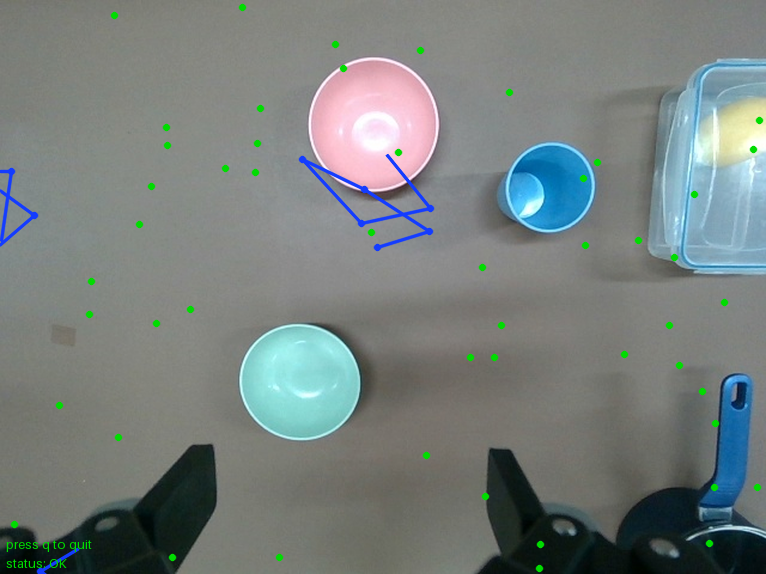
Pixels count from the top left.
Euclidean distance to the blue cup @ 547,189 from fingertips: 0.439m
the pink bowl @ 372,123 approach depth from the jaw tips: 0.379m
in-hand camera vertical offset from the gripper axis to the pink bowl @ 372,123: up by 0.202m
